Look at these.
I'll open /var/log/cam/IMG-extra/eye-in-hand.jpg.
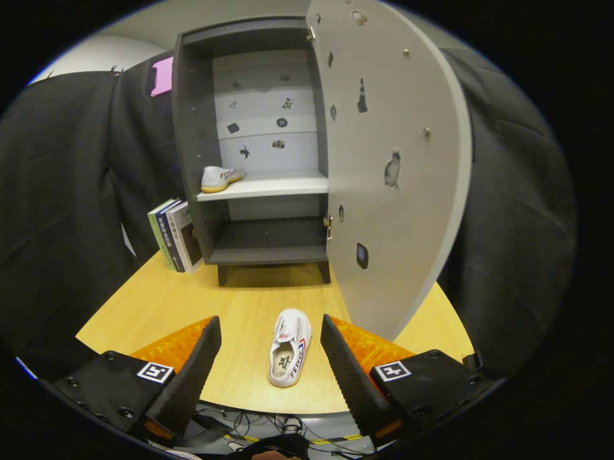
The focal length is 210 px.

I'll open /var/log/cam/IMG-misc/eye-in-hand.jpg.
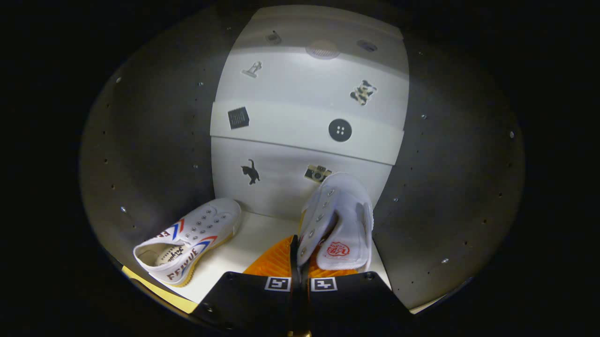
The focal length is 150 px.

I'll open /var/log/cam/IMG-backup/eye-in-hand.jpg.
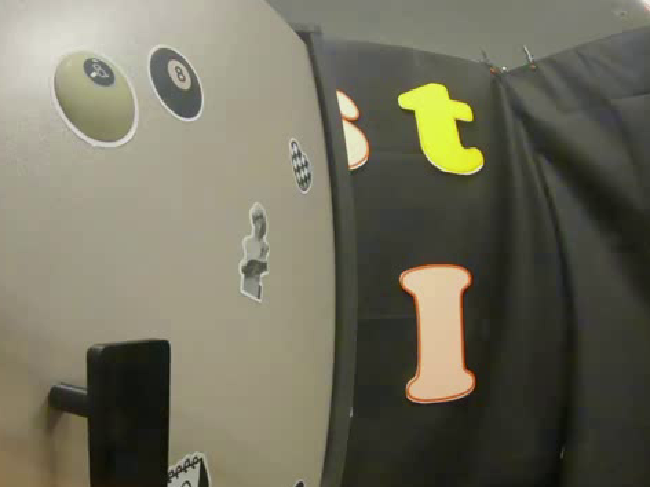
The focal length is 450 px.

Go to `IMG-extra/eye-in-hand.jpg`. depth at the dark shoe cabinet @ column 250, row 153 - 668 millimetres.
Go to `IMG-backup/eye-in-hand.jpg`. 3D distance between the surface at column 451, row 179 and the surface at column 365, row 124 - 223 millimetres.
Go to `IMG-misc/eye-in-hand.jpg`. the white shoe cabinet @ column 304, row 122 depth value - 227 millimetres.
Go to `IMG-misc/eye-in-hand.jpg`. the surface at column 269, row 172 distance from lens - 264 millimetres.
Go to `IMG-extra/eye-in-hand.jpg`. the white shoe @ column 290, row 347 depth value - 357 millimetres.
